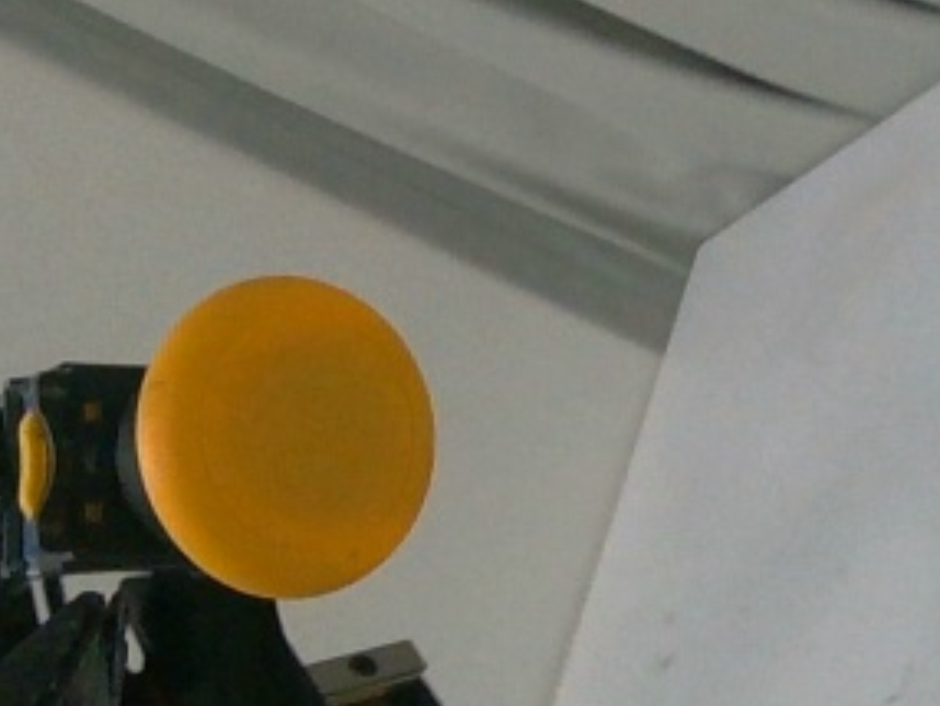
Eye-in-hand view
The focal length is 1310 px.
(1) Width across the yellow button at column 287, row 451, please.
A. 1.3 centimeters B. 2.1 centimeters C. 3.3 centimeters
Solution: C
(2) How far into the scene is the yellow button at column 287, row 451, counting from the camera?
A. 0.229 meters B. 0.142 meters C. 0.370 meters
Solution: B
